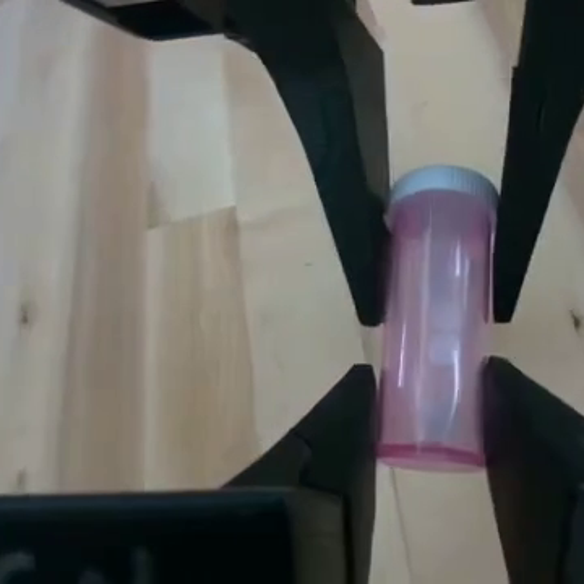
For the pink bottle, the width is 20 millimetres.
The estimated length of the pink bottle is 62 millimetres.
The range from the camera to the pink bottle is 111 millimetres.
